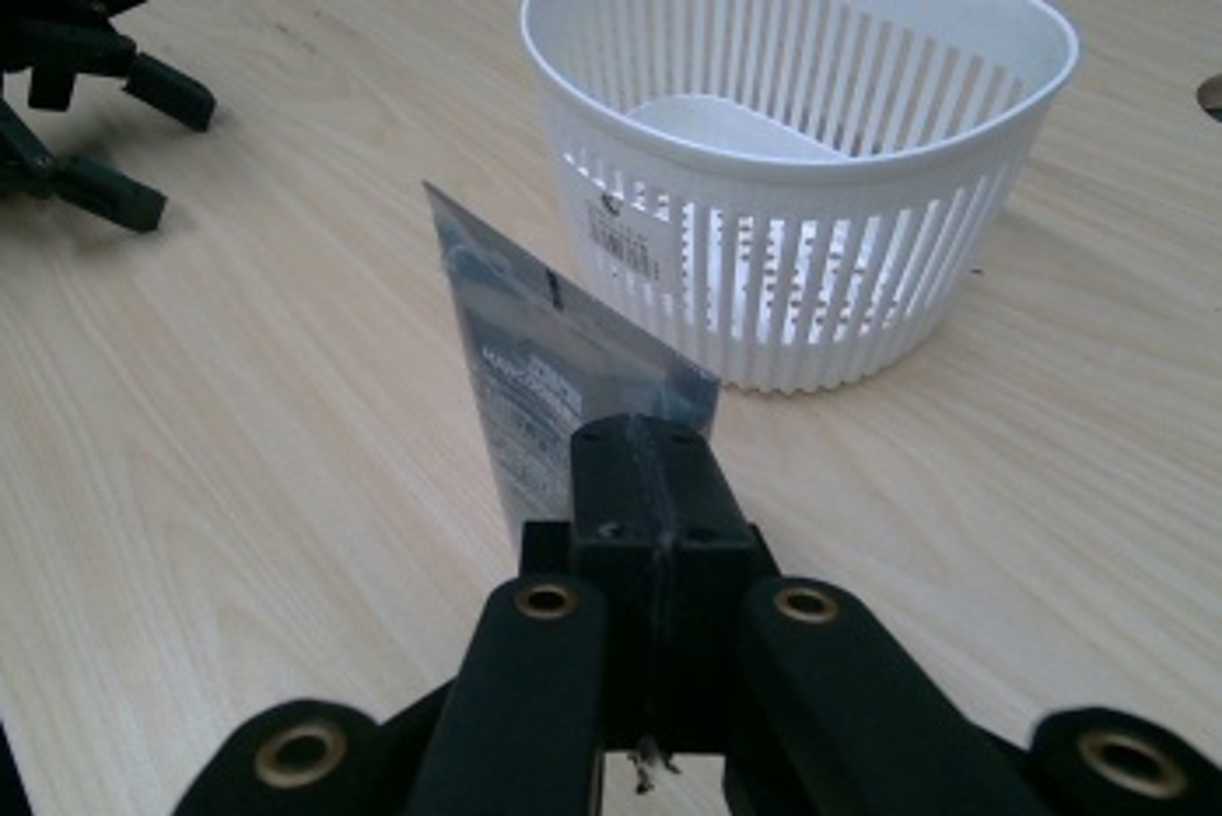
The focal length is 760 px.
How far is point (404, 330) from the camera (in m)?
0.303
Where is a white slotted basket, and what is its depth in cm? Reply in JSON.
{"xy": [789, 138], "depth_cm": 29.9}
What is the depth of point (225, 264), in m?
0.341
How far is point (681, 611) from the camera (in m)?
0.077
